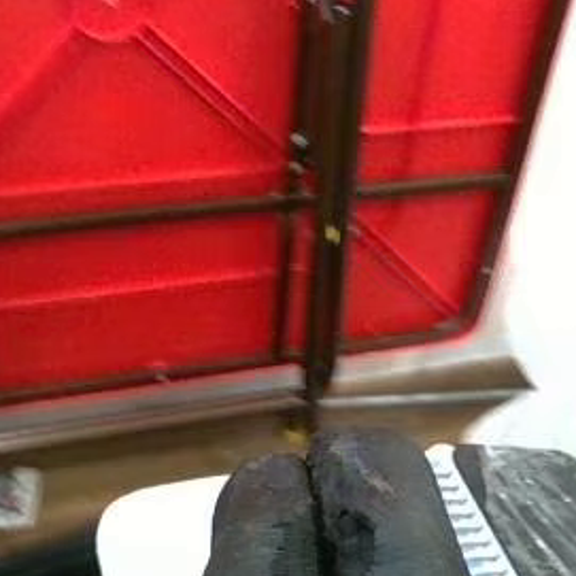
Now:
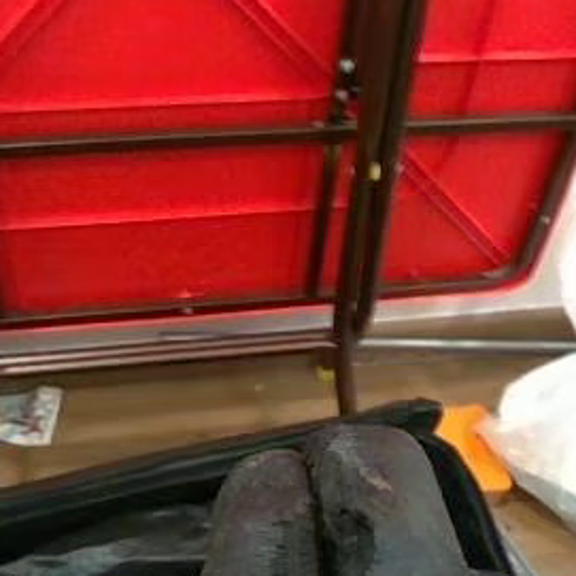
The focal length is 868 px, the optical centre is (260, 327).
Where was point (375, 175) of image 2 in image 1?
[332, 237]
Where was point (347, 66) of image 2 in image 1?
[299, 141]
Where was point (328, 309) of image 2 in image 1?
[293, 368]
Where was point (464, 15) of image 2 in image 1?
[399, 90]
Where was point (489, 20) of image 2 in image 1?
[421, 94]
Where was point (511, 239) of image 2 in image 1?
[457, 291]
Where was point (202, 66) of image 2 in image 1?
[167, 147]
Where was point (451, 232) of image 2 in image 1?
[403, 289]
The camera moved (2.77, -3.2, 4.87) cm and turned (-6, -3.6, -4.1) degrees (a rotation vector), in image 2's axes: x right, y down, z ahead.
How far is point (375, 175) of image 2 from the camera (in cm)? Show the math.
In image 1: (332, 237)
Lens distortion: small
Without the rotation = (332, 237) rotated by (6, 3.6, 4.1) degrees = (399, 150)
Disparity in y = 150 - 175 = -25 px
Pixels from centre = 150 - 327 = -177 px
Depth = (focal length × move down - pixels from centre × move ahead) / disparity = (868 × (-3.2) - (-177) × 4.87) / (-25) = (-2777.6 - (-861.99)) / (-25) = -1915.61 / (-25) = 76.6 cm
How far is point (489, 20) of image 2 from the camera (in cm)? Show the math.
In image 1: (421, 94)
Lens distortion: small
Without the rotation = (421, 94) rotated by (6, 3.6, 4.1) degrees = (505, 4)
Disparity in x = 505 - 489 = 16 px
Pixels from centre = 505 - 260 = 245 px
Depth = (focal length × move right - pixels from centre × move ahead) / disparity = (868 × 2.77 - 245 × 4.87) / 16 = (2404.36 - 1193.15) / 16 = 1211.21 / 16 = 75.7 cm
